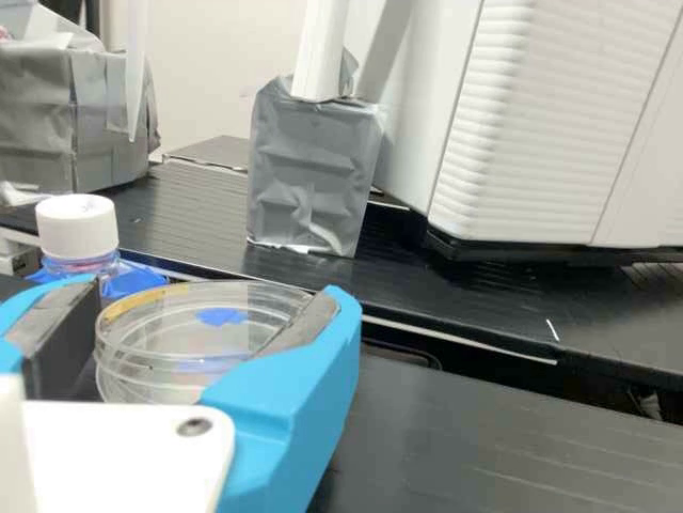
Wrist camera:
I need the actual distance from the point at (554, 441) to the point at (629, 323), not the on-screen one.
0.186 meters
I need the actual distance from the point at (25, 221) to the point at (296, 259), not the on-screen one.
0.198 meters
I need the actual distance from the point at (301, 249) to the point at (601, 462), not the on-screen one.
0.245 meters
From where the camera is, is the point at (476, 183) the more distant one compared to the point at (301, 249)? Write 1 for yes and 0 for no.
0
